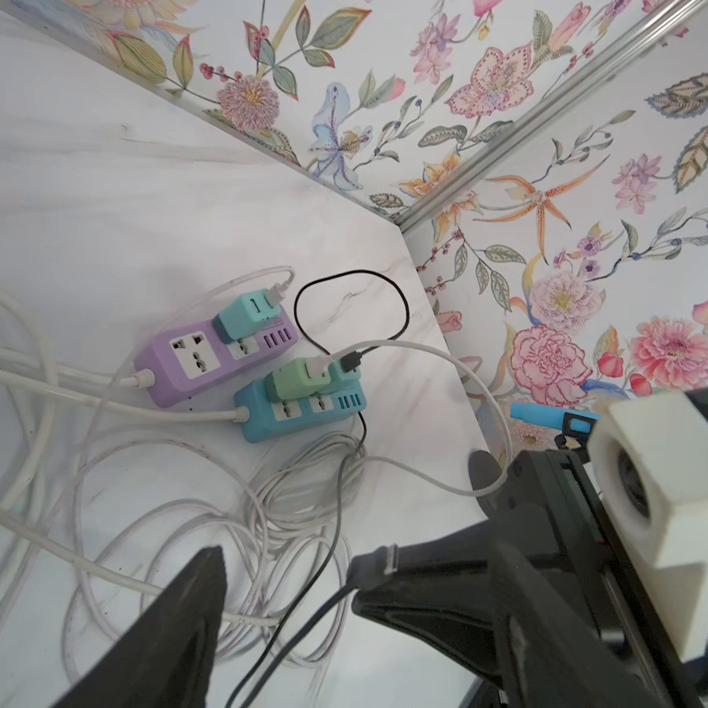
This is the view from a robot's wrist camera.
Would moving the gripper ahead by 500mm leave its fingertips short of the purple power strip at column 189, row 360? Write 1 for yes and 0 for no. 0
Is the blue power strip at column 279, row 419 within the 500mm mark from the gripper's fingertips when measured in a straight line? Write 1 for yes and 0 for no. 1
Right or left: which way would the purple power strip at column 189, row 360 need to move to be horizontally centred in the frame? right
